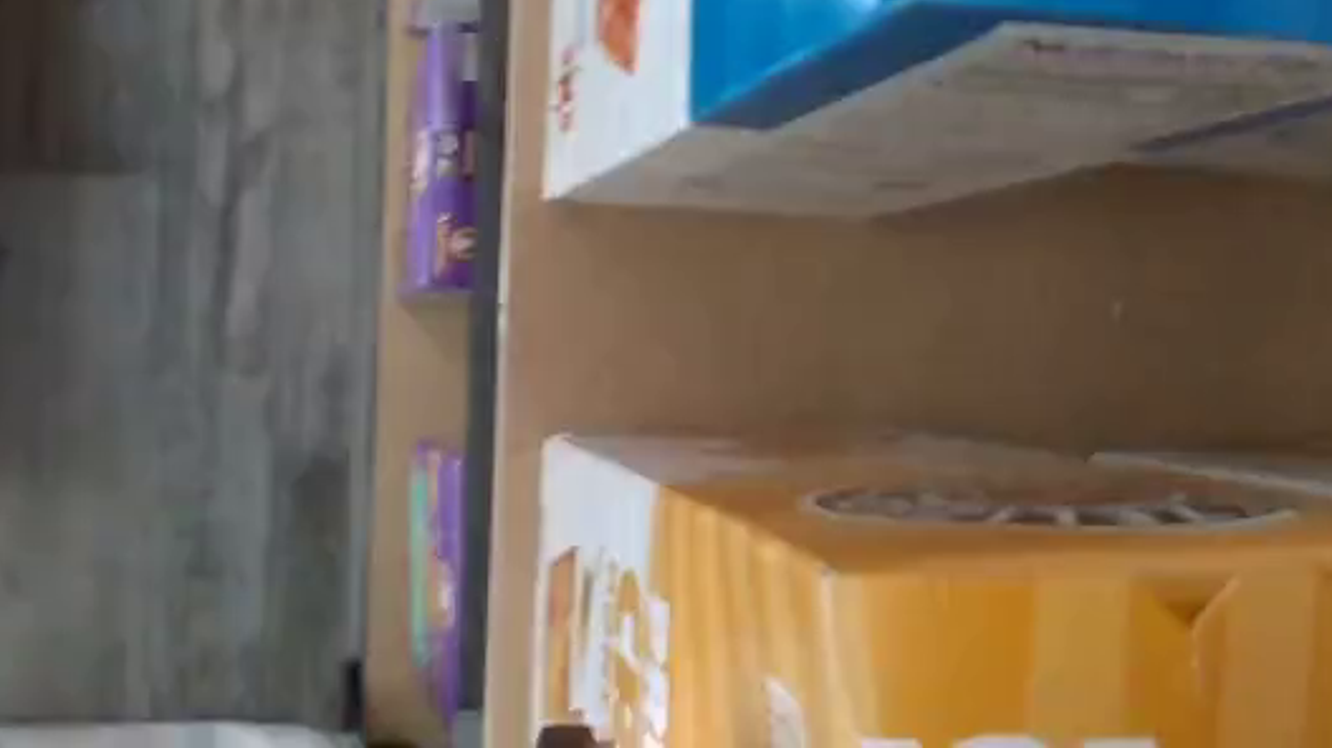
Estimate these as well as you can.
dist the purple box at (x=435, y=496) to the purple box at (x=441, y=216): 15.6 cm
